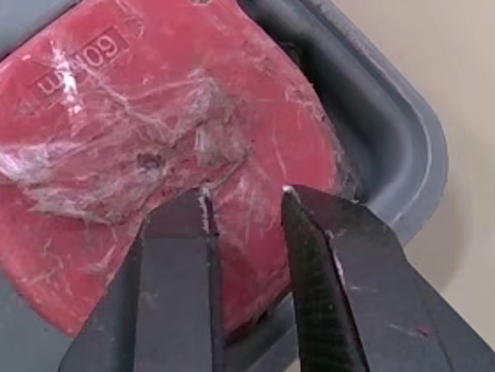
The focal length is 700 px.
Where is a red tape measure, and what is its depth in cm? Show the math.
Pixel: (135, 137)
Endpoints: (12, 283), (291, 59)
Span in pixels = sqrt((291 - 12)**2 + (283 - 59)**2) = 358 px
Real span ~ 5.1 cm
Depth = focal length * real span / span in pixels = 700 * 5.1 / 358 = 10.0 cm
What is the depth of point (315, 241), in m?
0.08
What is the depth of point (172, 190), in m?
0.10
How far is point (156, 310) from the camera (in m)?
0.07
